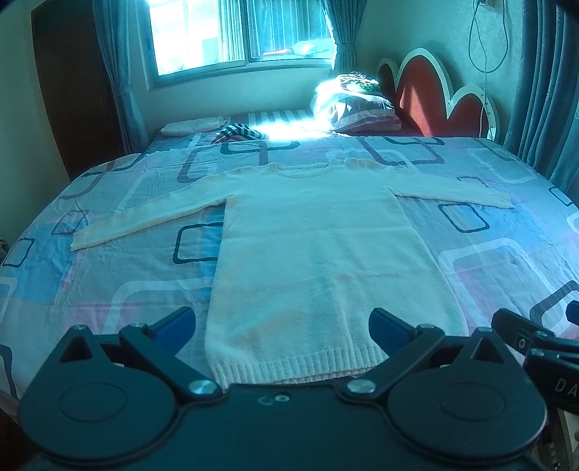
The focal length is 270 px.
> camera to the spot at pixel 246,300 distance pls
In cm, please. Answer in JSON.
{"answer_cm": 38.0}
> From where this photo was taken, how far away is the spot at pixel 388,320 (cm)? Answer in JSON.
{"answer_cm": 12.0}
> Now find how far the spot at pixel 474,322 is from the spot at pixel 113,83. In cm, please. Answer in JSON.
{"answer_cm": 264.2}
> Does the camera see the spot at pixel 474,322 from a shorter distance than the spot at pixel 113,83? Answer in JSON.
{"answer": true}
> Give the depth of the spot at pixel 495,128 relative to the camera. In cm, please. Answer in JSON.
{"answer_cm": 89.5}
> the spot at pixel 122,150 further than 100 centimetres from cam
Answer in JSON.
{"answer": true}
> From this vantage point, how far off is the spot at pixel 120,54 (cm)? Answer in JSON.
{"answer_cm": 148.3}
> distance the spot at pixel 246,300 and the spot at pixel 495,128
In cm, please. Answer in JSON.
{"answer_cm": 134.5}
